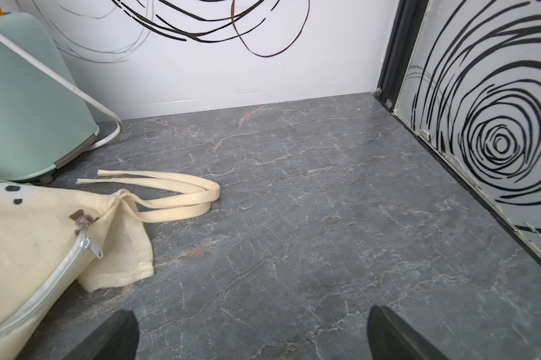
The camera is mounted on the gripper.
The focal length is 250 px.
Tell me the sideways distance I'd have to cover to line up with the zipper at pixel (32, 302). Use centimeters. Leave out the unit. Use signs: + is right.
-14.2
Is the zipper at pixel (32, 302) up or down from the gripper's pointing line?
down
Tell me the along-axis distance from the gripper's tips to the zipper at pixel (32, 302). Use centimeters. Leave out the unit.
4.4
